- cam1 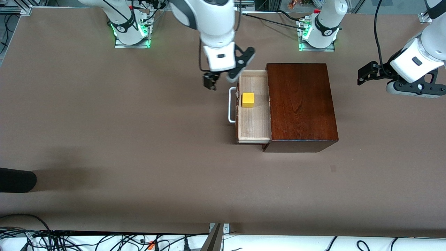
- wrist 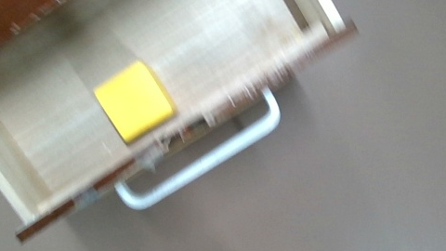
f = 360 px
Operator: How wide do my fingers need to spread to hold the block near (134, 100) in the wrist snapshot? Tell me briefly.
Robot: 0.051 meters or so.
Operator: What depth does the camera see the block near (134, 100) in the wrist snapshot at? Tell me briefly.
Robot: Roughly 0.297 meters.
